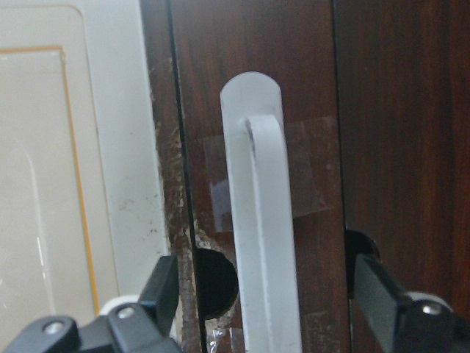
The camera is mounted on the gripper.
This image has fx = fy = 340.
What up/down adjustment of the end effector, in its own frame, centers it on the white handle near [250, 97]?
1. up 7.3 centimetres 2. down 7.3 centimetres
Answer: 1
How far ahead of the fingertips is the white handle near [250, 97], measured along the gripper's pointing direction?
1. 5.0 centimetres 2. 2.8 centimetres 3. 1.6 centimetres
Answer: 2
